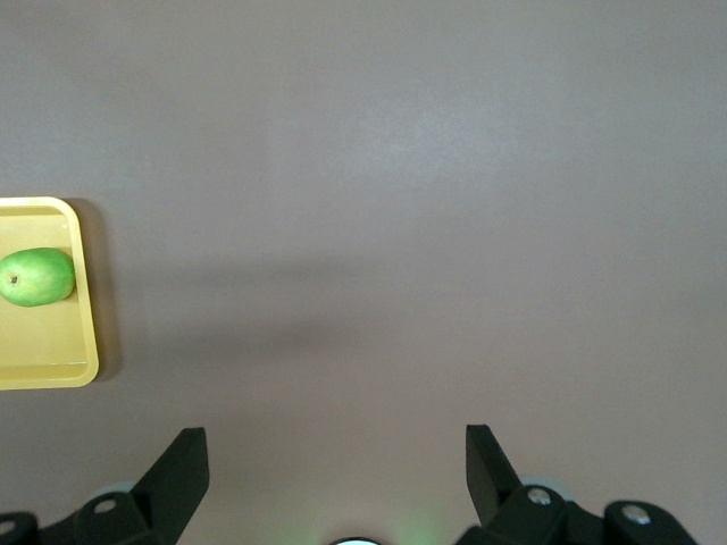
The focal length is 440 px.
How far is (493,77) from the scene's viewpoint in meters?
0.571

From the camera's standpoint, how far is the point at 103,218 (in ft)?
1.970

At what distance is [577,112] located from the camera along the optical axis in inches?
22.82

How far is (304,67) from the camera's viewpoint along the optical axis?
56.7 cm

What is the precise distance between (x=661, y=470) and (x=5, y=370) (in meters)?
0.997

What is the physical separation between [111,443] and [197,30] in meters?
0.605

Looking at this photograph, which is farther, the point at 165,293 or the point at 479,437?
the point at 165,293

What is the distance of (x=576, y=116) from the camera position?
0.581 metres

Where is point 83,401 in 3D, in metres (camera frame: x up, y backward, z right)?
(-0.190, -0.650, -0.422)

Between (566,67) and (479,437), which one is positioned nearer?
(479,437)

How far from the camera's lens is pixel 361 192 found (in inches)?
23.50

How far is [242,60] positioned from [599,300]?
1.931 feet

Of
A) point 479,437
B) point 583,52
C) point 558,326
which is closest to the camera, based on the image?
point 479,437

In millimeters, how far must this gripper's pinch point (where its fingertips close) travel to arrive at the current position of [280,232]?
470

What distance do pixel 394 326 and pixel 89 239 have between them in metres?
0.444

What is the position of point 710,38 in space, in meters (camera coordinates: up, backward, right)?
(0.305, -0.563, 0.444)

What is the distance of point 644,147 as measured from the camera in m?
0.588

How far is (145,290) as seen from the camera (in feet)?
2.032

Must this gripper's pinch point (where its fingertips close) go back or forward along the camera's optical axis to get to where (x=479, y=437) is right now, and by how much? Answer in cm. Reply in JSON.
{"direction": "back", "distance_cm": 2.8}

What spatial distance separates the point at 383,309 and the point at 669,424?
0.474m

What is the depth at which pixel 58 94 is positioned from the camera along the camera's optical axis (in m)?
0.571

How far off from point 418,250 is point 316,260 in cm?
14.3

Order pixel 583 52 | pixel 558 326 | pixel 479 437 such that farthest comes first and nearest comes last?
pixel 558 326 > pixel 583 52 > pixel 479 437

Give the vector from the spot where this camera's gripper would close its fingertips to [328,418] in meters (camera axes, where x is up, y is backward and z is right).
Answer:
(-0.156, -0.493, -0.045)

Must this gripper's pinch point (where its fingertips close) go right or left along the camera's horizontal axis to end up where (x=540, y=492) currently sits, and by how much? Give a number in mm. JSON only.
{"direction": "right", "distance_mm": 52}

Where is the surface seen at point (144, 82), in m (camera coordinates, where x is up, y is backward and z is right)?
(0.251, -0.569, -0.289)

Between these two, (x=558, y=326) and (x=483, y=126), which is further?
(x=558, y=326)
